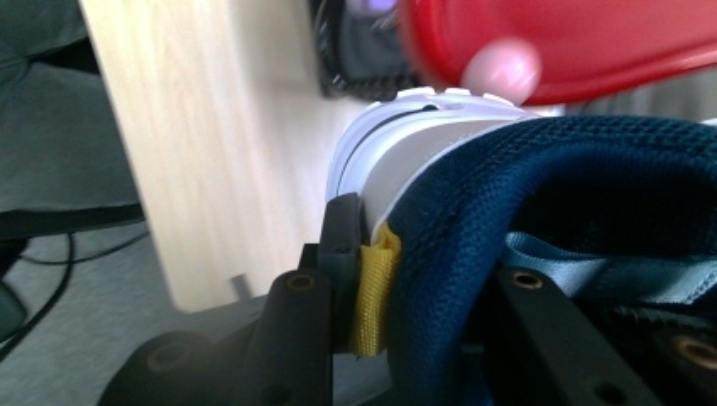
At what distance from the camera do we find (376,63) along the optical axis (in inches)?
14.71

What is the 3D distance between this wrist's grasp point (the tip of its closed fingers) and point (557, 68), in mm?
135

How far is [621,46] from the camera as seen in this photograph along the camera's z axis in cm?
17.6

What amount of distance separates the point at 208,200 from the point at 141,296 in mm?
936

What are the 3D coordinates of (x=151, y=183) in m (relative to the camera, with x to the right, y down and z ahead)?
(-0.253, -0.023, 0.448)

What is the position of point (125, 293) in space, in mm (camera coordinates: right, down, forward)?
(-747, 293, 1175)

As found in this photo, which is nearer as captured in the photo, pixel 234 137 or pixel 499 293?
pixel 499 293

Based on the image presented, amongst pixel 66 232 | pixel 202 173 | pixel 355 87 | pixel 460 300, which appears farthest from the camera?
pixel 66 232

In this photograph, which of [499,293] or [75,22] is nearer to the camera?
[499,293]

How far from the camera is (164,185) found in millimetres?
453

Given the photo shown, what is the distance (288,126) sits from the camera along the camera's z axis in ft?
1.557

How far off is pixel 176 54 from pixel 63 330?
3.872ft

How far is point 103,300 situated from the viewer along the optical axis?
1162 mm

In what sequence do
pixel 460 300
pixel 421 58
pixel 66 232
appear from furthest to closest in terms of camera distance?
pixel 66 232 → pixel 421 58 → pixel 460 300

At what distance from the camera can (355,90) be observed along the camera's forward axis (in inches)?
14.80

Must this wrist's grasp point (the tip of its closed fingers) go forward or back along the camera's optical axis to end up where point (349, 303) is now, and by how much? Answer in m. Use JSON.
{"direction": "back", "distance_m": 0.031}

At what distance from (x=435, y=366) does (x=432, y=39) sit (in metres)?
0.160

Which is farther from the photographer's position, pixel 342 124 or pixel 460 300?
pixel 342 124

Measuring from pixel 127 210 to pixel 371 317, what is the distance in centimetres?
59.6

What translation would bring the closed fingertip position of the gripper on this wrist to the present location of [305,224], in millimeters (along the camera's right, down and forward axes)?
(-83, 24, 404)

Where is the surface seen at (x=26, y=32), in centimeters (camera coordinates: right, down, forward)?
(-42.7, -21.8, 47.2)

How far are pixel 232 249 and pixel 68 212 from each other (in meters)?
0.262

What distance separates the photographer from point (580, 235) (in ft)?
0.296

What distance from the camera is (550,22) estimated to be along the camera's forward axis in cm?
17.7

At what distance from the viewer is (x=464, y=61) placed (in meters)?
0.184

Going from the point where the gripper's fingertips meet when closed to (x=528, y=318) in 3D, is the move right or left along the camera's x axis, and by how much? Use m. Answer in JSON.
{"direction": "right", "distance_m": 0.020}

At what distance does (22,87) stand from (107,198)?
0.552 ft
